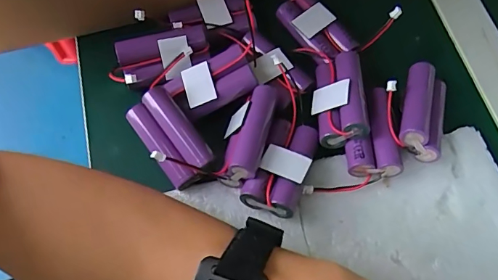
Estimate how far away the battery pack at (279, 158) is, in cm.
27.6
